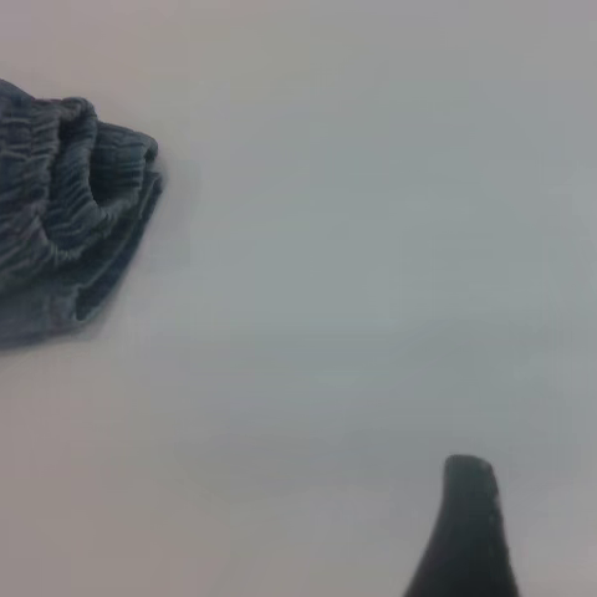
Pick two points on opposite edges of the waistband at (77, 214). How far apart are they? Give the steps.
Actual size ≈ 14.5 cm
Edge pixels: (77, 97), (77, 330)
Size in the image = 330 - 97 = 233 px
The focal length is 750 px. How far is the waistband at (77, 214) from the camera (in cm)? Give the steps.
Depth = focal length × actual size / size in the image = 750 × 14.5 / 233 = 46.7 cm
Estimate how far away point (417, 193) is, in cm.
52.4
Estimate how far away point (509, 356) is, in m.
0.46
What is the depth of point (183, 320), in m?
0.47
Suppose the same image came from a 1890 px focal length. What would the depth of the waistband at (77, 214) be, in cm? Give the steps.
Depth = focal length × actual size / size in the image = 1890 × 14.5 / 233 = 117.6 cm
